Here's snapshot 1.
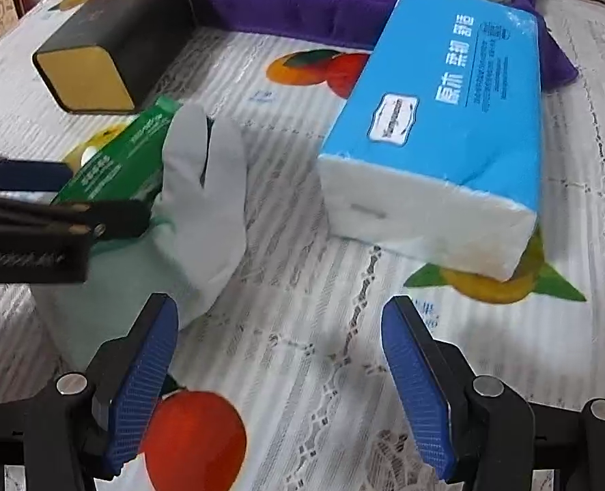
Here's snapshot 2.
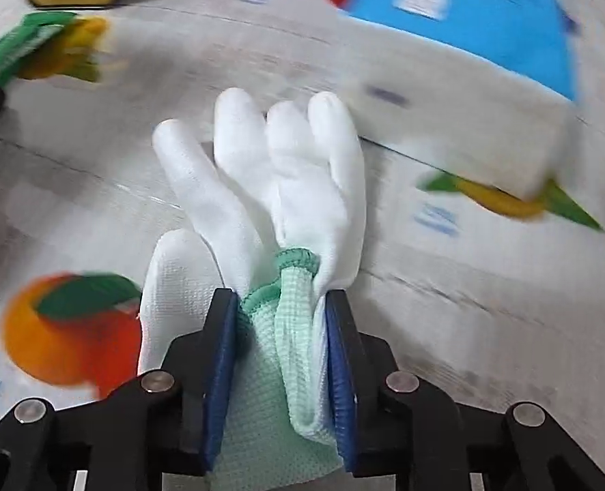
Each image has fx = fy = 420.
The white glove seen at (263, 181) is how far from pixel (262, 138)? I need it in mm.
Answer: 19 millimetres
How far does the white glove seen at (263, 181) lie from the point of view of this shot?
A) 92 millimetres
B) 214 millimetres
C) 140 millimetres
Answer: C)
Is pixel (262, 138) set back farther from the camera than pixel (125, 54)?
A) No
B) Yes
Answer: A)
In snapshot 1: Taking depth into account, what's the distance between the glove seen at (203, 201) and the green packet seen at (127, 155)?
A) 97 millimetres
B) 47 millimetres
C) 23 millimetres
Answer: B)
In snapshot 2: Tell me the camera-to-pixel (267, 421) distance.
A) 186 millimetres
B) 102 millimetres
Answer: B)
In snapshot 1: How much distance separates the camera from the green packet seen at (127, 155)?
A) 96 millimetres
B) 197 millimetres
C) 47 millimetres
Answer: B)
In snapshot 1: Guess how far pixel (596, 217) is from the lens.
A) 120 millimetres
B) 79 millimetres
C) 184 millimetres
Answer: C)
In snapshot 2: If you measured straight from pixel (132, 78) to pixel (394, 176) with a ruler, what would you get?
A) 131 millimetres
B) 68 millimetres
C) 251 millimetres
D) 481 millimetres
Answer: A)
